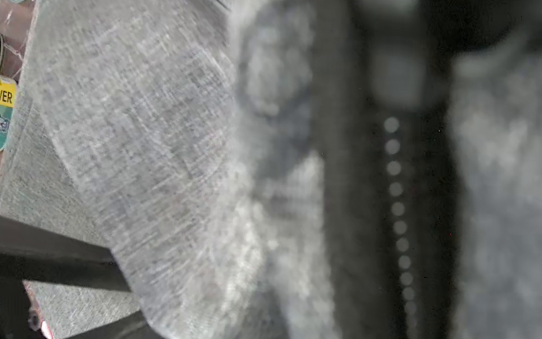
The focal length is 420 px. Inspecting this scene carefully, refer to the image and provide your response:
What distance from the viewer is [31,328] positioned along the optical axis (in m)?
0.146

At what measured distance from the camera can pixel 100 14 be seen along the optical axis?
0.147 m

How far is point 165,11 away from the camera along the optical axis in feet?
0.453

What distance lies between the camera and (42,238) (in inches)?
5.36

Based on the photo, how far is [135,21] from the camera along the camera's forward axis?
0.458ft

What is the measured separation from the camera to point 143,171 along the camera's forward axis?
0.380 feet

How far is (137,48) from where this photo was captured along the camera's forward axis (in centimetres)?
13.4

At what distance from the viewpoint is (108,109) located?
0.128 meters
